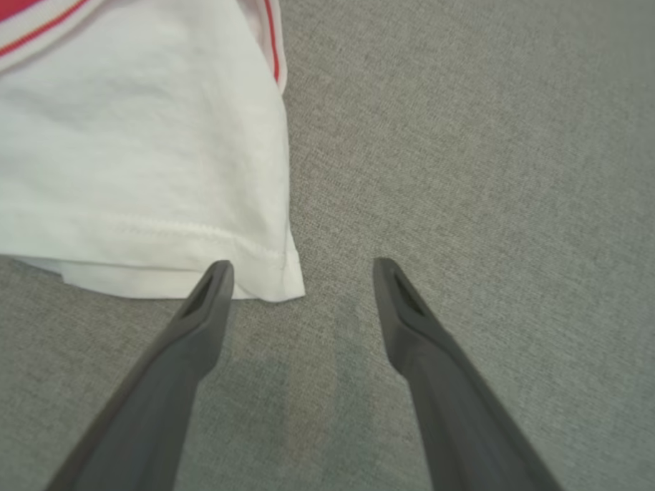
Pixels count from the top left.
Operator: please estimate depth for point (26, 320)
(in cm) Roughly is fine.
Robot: 12 centimetres.
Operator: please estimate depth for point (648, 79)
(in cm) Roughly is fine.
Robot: 22 centimetres.
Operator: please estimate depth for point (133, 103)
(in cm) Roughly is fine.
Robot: 11 centimetres.
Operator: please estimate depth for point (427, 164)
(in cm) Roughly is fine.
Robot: 16 centimetres.
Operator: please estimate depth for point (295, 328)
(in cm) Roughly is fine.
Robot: 13 centimetres.
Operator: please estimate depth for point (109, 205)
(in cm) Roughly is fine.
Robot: 11 centimetres.
